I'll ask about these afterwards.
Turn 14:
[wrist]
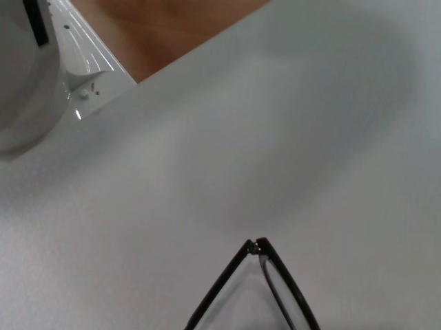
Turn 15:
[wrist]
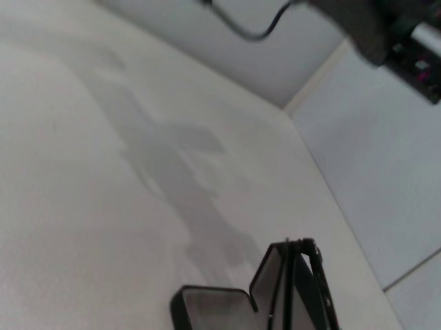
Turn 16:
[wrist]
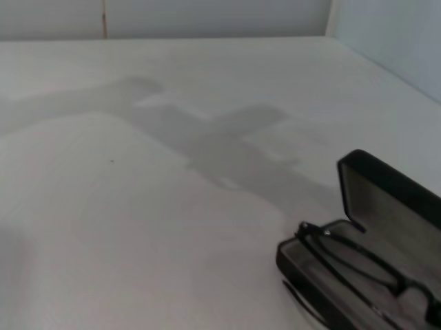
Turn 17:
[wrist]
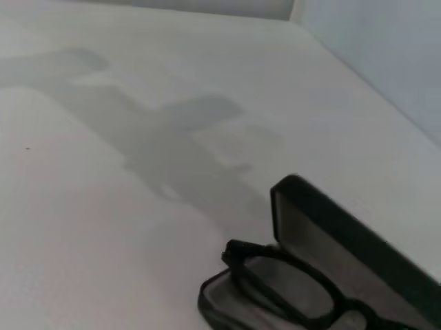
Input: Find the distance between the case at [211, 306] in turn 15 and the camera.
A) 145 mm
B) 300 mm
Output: B)
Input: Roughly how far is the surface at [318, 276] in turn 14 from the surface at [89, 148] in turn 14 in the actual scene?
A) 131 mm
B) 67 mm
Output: A)
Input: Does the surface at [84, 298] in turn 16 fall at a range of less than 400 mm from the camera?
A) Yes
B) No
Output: A)
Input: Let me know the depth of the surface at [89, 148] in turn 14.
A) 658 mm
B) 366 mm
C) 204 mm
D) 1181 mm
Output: C)
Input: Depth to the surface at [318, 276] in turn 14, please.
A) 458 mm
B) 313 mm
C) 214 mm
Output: C)
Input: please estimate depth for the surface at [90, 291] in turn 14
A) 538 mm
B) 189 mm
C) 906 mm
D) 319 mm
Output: B)
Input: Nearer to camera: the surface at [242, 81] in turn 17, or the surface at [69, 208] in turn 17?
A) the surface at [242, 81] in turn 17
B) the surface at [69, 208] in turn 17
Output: B)
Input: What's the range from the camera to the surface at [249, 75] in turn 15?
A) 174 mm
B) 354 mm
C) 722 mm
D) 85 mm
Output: C)
